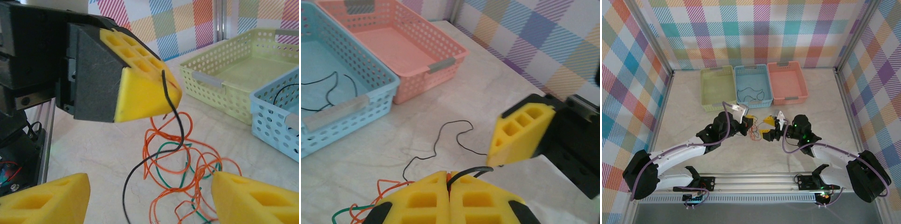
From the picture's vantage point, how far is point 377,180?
26.5 centimetres

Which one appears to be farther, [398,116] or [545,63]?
[545,63]

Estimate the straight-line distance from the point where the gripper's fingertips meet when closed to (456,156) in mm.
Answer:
242

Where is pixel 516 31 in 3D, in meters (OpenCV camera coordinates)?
(0.243, -0.285, 0.639)

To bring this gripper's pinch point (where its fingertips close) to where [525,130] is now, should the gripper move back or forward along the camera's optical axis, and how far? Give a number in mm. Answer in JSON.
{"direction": "forward", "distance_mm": 41}

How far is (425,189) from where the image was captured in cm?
7.2

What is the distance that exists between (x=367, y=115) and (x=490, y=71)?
1.308 feet

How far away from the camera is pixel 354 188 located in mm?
250

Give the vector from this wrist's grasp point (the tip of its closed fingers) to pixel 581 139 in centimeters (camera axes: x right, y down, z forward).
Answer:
(10.6, -1.4, 5.1)

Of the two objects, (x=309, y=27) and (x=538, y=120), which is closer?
(x=538, y=120)

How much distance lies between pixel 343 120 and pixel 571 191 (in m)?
0.426

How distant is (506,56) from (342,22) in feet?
1.794

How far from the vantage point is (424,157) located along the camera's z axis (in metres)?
0.311

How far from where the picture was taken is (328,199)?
0.233 meters

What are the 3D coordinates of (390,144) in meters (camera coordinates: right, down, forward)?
(-0.096, 0.054, 0.309)

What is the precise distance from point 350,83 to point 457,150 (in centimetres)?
25.1

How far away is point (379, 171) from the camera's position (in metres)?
0.274

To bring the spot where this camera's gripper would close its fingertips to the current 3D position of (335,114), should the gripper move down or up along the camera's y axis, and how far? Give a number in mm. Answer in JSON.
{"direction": "up", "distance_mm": 33}

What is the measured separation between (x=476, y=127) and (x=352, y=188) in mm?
251

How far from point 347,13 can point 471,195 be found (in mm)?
526

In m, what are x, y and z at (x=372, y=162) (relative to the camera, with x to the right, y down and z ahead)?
(-0.115, 0.077, 0.279)

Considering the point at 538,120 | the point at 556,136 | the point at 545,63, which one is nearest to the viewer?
the point at 538,120

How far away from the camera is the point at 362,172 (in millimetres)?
266

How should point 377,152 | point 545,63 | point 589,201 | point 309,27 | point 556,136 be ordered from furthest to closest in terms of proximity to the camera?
point 545,63 → point 309,27 → point 589,201 → point 377,152 → point 556,136

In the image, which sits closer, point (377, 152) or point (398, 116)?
point (377, 152)

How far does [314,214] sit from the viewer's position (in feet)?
0.717

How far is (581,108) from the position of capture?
0.463 feet
